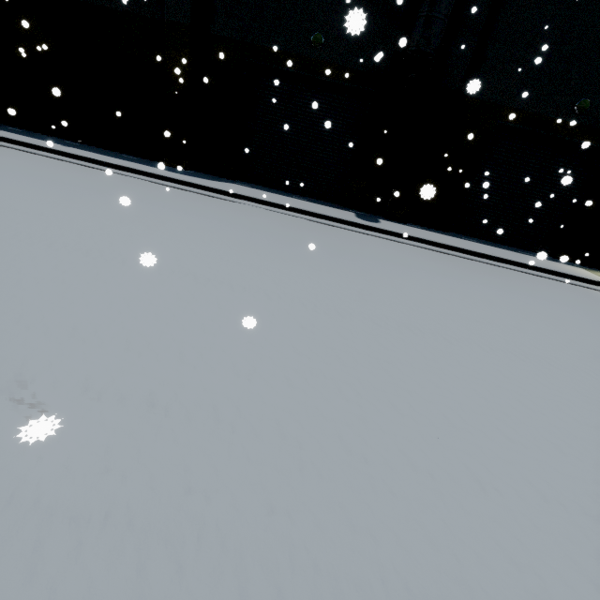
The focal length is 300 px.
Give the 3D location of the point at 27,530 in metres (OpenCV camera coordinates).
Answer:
(-1.70, 1.44, 1.88)

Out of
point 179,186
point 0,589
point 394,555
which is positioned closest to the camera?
point 0,589

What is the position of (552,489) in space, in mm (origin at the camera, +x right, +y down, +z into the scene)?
(2497, 1876, 2965)

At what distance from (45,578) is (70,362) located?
1898mm

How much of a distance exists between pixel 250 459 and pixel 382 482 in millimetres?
1173

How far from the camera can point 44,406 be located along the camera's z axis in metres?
2.61

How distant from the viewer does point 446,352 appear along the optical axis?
487 cm

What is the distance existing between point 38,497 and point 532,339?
24.9ft

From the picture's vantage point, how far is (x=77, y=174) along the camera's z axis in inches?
380

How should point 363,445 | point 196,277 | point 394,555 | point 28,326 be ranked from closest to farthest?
point 394,555, point 363,445, point 28,326, point 196,277

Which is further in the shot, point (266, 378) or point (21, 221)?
point (21, 221)

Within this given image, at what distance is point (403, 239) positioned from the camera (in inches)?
442

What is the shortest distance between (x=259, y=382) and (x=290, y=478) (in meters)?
1.12

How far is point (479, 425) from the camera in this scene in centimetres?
355

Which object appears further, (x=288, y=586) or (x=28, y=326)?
(x=28, y=326)

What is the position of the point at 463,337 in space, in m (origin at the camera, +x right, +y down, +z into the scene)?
(2.97, 0.67, 5.45)

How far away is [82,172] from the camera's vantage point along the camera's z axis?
10148mm

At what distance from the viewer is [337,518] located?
2.31m

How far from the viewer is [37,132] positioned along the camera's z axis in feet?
44.4

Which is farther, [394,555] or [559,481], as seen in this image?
[559,481]

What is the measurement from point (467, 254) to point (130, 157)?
14.6 meters

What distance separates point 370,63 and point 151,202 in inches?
377

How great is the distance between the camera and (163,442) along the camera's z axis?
2547 millimetres
